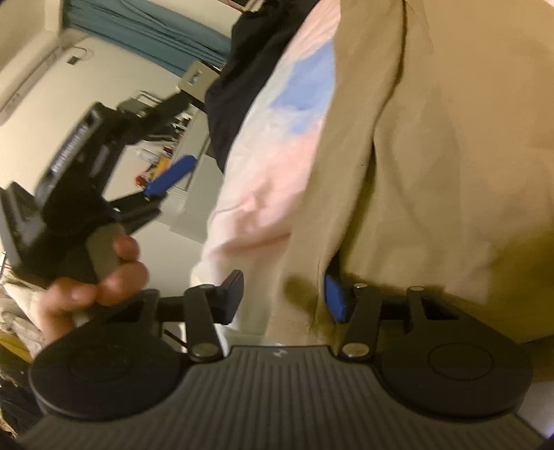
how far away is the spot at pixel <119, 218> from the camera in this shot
About 19.5 centimeters
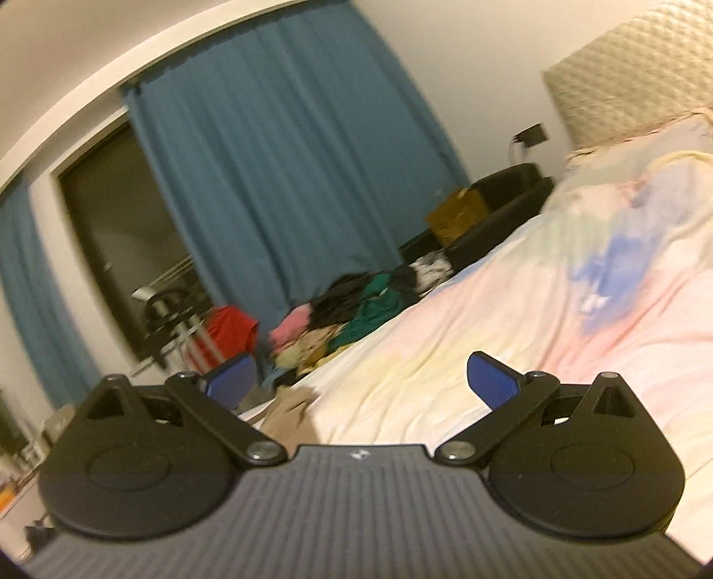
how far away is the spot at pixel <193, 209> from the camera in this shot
About 153.9 centimeters
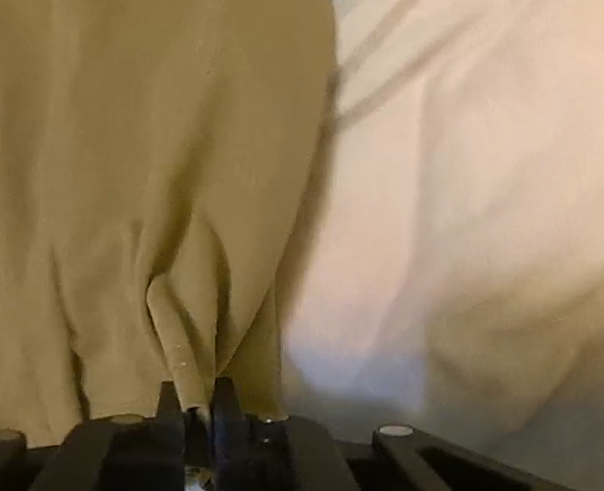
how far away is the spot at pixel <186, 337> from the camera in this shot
About 15.5 centimeters
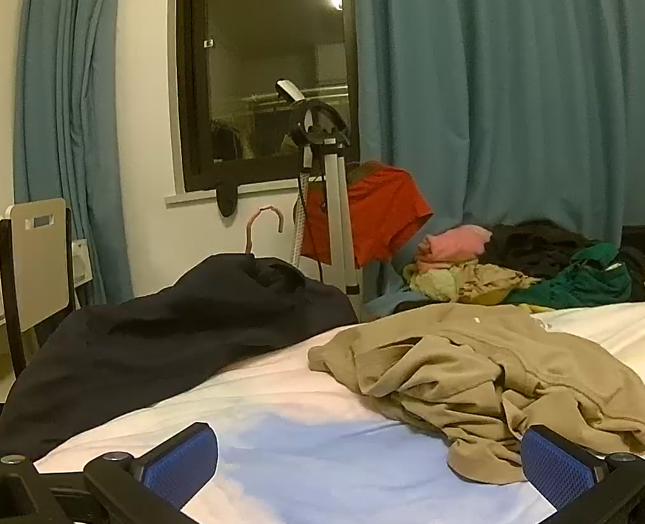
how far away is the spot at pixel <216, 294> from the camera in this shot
About 60.2 centimeters
